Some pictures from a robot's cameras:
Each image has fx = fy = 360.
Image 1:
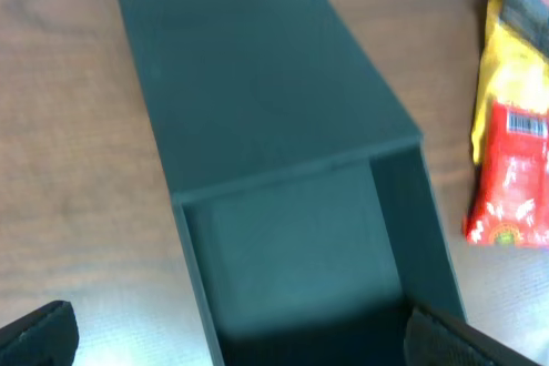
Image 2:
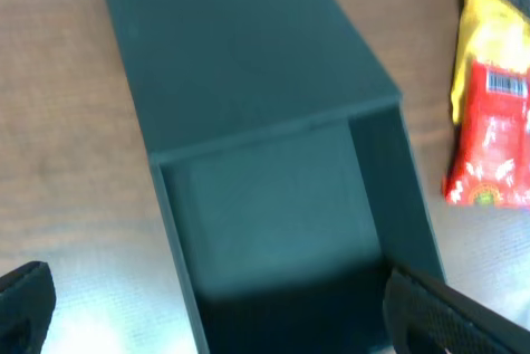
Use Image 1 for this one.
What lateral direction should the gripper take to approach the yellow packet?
right
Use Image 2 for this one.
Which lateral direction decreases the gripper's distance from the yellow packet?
right
